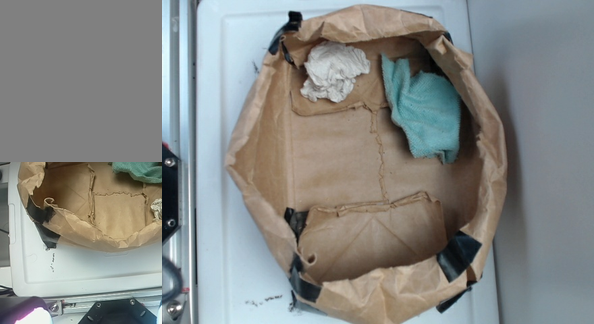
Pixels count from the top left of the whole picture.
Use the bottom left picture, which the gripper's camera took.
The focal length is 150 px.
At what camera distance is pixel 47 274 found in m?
0.290

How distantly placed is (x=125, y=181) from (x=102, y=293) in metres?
0.220

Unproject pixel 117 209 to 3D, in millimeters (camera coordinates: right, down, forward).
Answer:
(70, -65, 285)

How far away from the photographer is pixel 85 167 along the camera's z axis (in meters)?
0.301

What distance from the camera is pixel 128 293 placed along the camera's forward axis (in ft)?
0.858

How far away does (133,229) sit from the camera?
0.901ft

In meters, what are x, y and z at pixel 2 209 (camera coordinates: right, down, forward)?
(-0.168, -0.072, 0.333)

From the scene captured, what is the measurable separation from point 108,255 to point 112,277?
0.132 feet

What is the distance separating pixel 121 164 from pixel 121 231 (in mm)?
118

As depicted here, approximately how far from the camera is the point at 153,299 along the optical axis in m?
0.254

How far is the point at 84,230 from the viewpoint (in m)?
0.172

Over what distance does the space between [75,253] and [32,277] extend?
0.314 ft

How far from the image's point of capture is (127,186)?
0.948ft

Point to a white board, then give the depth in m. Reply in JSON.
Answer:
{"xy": [115, 269], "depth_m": 0.271}

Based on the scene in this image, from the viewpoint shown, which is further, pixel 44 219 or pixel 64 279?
pixel 64 279

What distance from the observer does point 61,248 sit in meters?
0.292

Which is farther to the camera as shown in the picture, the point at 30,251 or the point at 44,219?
the point at 30,251
